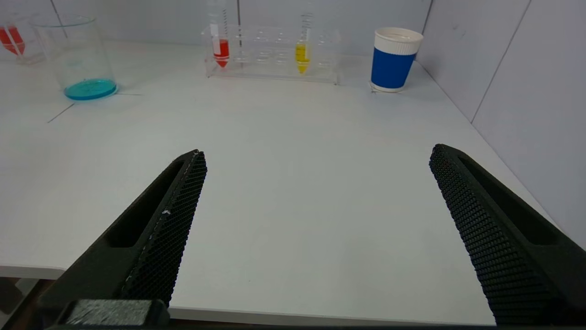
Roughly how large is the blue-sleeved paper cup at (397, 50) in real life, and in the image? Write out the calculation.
Actual span ~ 11.0 cm
Edge pixels: (393, 91), (400, 28)
Span in pixels = sqrt((400 - 393)**2 + (91 - 28)**2) = 63 px
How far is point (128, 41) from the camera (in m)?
0.674
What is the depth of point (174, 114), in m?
0.419
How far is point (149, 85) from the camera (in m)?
0.492
